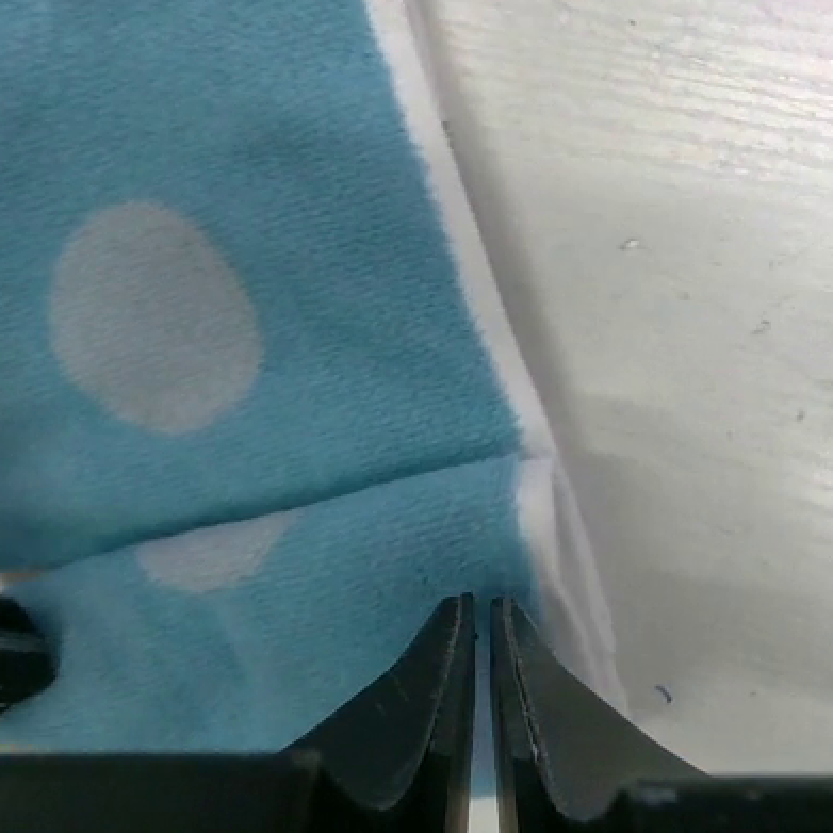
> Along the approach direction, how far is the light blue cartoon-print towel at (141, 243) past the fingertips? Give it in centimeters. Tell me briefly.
Roughly 6.3 cm.
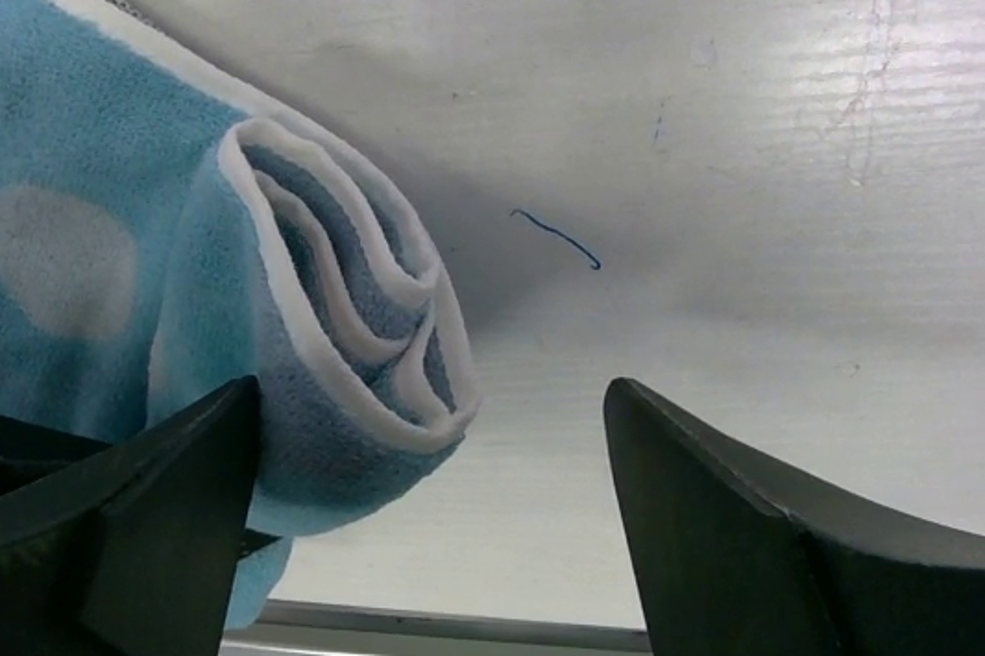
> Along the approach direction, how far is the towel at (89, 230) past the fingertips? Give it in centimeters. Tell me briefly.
Roughly 4.8 cm.
